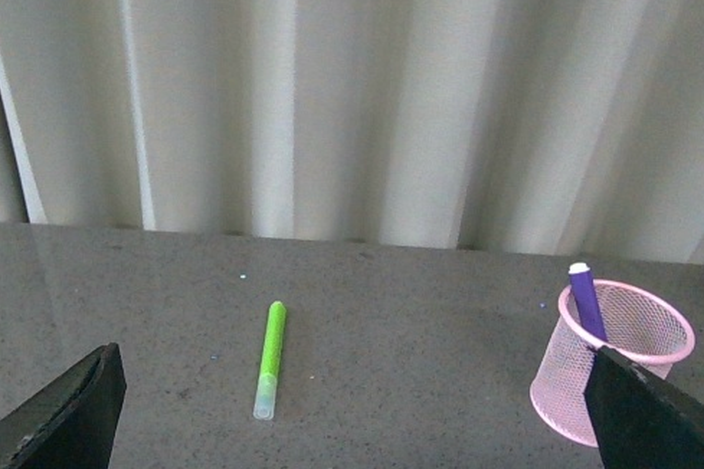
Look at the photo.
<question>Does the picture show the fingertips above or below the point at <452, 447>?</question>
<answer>The fingertips appear above the point at <452, 447> in the picture.</answer>
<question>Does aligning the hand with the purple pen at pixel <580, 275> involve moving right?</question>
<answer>Yes.</answer>
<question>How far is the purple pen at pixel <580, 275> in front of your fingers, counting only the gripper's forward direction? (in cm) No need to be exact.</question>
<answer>28 cm from the fingertips.</answer>
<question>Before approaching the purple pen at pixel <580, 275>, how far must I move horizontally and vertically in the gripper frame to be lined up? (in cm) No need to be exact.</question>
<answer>You'd move 20 cm right and 16 cm down.</answer>
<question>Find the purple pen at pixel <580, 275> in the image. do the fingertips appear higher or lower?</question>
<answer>In the image, the fingertips appear lower than the purple pen at pixel <580, 275>.</answer>
